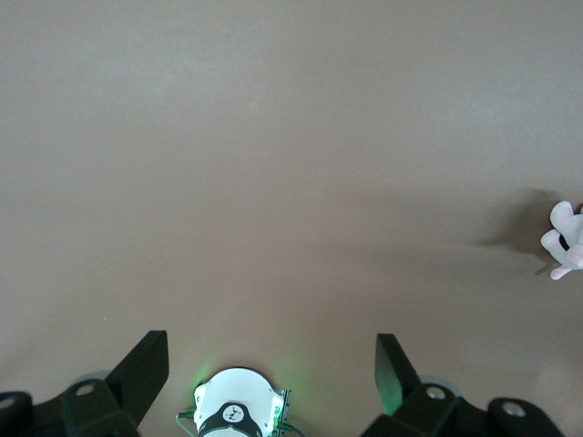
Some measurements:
Q1. How far off is the table near x=273, y=354 from point x=564, y=24? I need it in centimeters. Round it. Say it as you would aloud.
A1. Seventy-five centimetres

Q2. How far off is point x=84, y=344 from point x=253, y=357? I need it in centimeters. Round it. Say it as you would aloud.
A2. Thirty-five centimetres

Q3. How far off is point x=138, y=193 from point x=346, y=347? I need it in centimeters. Round it. Say it as you would aloud.
A3. Forty-nine centimetres

